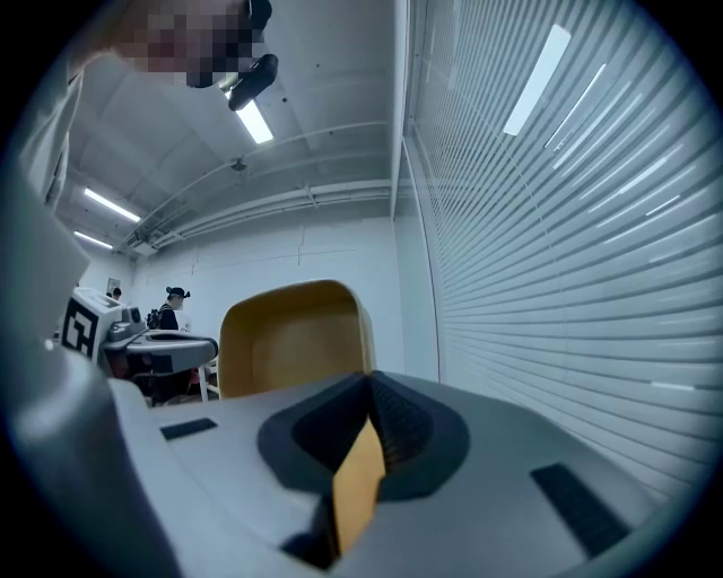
Estimate the distance from the camera to pixel <392, 289>. [feet] Tell me briefly.
The camera is separated from pixel <392, 289> by 6.8ft.
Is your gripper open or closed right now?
Closed or nearly closed
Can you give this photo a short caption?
Wrist view of a gripper near blinds
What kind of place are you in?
I'm in a white-walled indoor workspace with strip lights on the ceiling and blinds along one side.
Which one is more distant from the lens: the spot seen at <294, 340> or pixel <477, 383>? Answer in a sentence.
Of the spot seen at <294, 340> and pixel <477, 383>, the camera is farther from pixel <477, 383>.
Measure how far the spot seen at <294, 340> and pixel <364, 253> are from each other. [feet] Answer in a sentence.
The real-world distance between the spot seen at <294, 340> and pixel <364, 253> is approximately 7.1ft.
Say the depth of pixel <364, 253>. [feet] Tell me briefly.
The distance between the lens and pixel <364, 253> is 7.4ft.
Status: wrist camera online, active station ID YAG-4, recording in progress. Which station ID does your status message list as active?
The active station ID is YAG-4.
